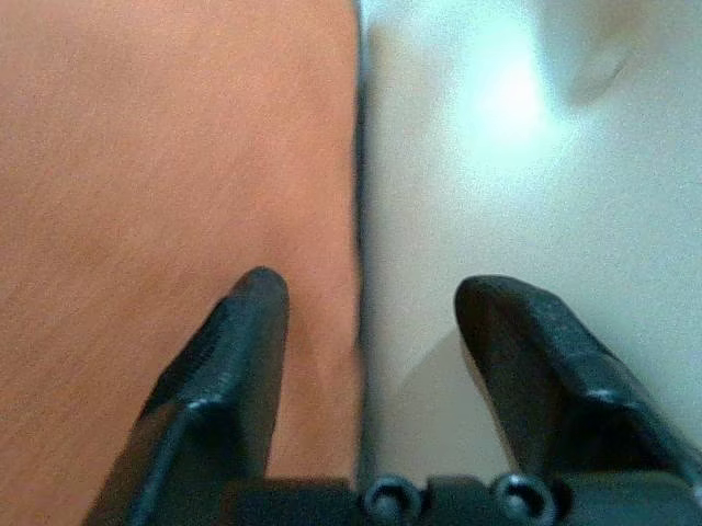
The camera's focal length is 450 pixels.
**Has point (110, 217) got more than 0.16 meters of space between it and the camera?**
No.

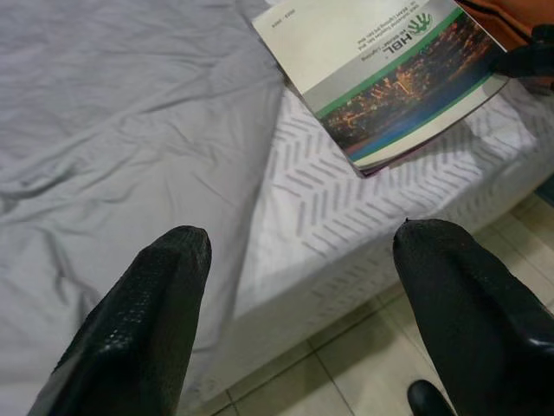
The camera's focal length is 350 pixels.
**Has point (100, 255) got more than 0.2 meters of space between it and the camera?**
Yes.

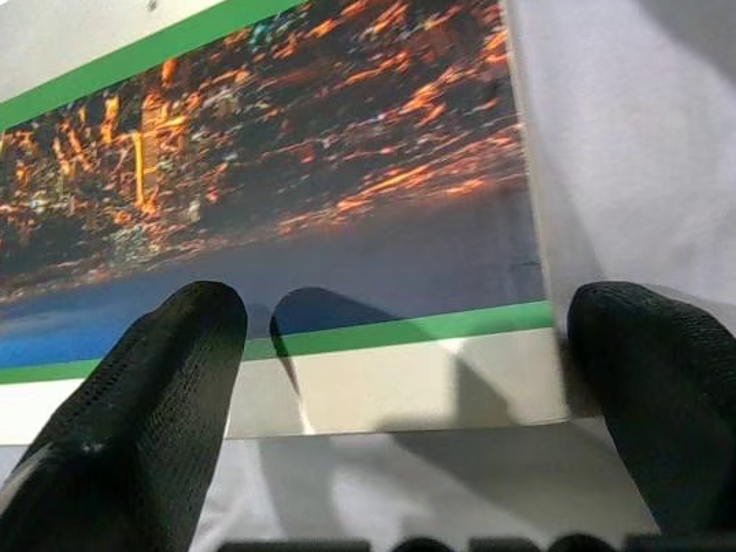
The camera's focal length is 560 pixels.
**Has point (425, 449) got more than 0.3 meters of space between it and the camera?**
No.

